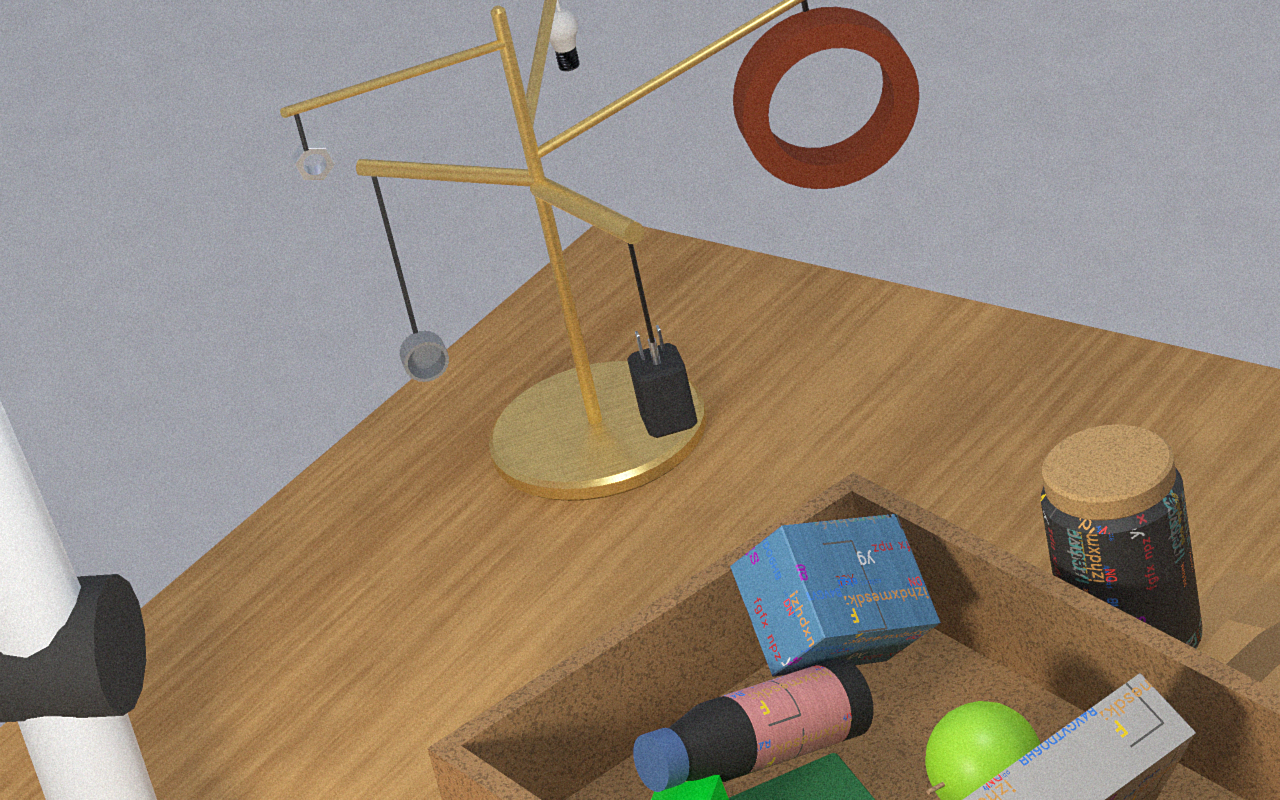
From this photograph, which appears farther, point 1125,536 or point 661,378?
point 661,378

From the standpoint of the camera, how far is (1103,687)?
6.313 feet

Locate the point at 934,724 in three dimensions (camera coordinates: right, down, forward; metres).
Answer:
(0.157, 0.173, 1.966)

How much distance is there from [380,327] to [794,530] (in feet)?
5.635

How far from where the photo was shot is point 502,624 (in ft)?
6.958

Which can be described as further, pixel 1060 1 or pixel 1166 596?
pixel 1060 1

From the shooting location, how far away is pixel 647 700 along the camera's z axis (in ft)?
6.518

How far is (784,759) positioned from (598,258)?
619mm

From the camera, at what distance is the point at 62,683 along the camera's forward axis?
1843mm

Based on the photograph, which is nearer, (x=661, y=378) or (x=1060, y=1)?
(x=661, y=378)

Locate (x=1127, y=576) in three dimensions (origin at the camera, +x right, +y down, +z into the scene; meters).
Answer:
(0.254, 0.092, 1.924)

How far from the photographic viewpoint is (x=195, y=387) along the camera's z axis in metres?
3.571

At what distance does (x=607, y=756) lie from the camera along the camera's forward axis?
78.01 inches

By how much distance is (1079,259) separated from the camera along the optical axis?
3.459 metres

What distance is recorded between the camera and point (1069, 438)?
1952 millimetres

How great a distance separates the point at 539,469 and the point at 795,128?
5.234ft

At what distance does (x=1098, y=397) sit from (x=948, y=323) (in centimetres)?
13.5
